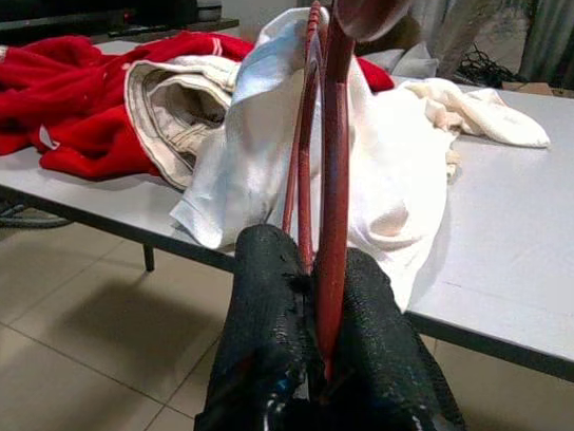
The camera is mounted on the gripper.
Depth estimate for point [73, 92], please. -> Approximately 442 mm.
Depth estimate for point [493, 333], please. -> Approximately 251 mm.
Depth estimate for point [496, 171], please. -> Approximately 465 mm.
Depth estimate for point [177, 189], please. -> Approximately 379 mm.
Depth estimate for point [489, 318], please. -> Approximately 262 mm.
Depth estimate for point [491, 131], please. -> Approximately 551 mm.
